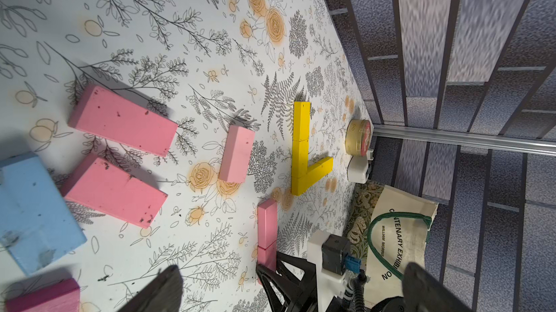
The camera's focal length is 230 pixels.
[request] Determine the physical width of the pink block near (106, 115). I need it in centimetres. Leave out the unit.
[reply] 2.7
[request] Along the viewing direction, how far away is the pink block near (106, 115) in centimetres? Leave out the unit.
[reply] 14.7
